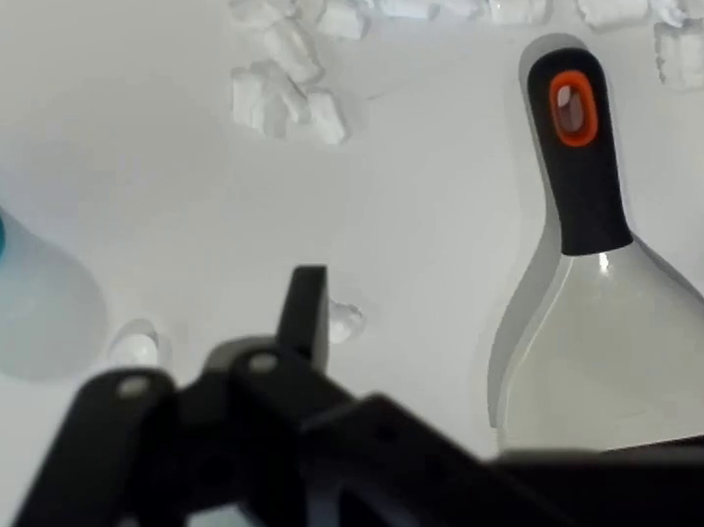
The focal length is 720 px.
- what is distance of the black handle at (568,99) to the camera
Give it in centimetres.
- 34.8 cm.
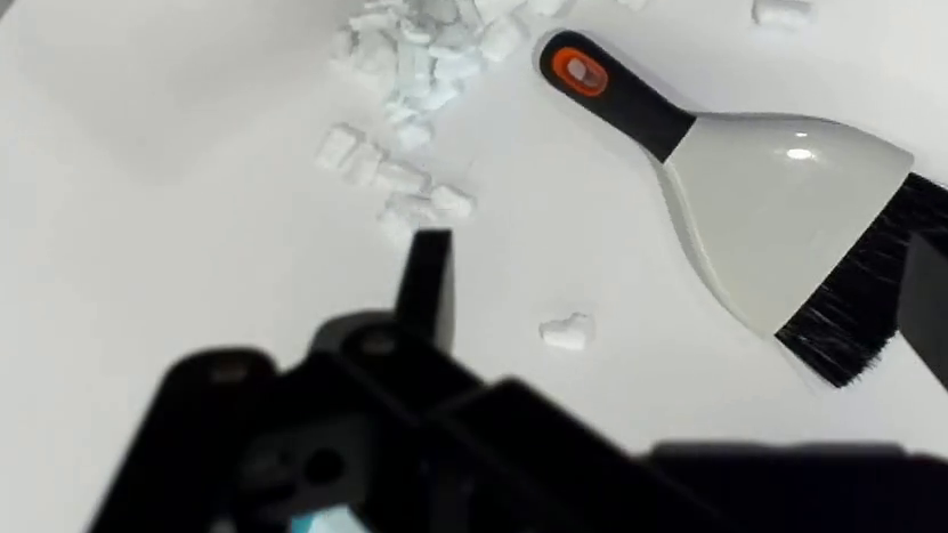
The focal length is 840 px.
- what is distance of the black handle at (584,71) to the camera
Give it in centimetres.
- 52.0 cm.
